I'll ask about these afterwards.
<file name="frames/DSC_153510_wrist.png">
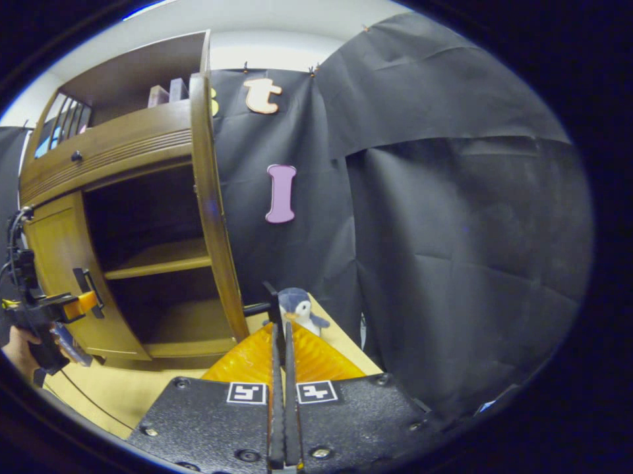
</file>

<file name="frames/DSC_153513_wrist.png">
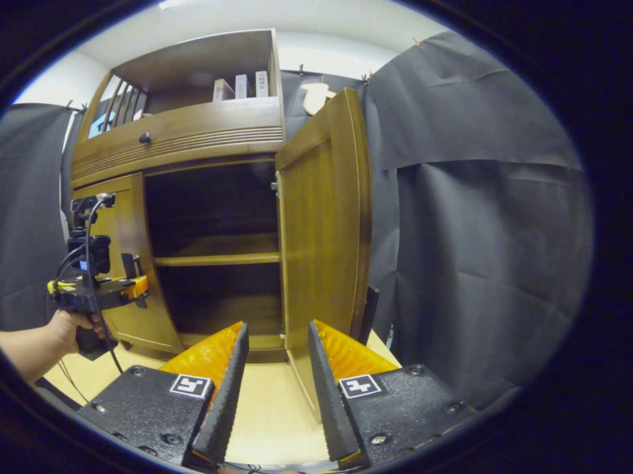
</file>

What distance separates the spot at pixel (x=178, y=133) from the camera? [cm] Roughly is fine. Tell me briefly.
The camera is 30 cm from the spot at pixel (x=178, y=133).

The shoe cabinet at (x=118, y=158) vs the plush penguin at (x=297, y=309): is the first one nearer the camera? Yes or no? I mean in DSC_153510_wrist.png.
Yes

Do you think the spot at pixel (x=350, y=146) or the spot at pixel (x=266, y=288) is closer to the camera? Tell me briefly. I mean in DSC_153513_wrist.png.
The spot at pixel (x=350, y=146).

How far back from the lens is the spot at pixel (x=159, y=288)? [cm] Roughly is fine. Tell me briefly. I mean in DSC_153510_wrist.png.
Roughly 62 cm.

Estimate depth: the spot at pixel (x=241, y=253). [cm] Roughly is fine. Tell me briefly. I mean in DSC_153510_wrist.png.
The depth is 99 cm.

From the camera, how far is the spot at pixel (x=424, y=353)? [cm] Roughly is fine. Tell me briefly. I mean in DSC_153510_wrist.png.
Depth: 57 cm.

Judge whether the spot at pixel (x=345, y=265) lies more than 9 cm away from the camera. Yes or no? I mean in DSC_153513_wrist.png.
Yes

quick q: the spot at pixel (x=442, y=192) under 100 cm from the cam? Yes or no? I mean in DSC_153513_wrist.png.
Yes

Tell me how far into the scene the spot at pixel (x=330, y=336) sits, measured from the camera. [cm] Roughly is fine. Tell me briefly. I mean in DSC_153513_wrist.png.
Around 12 cm.

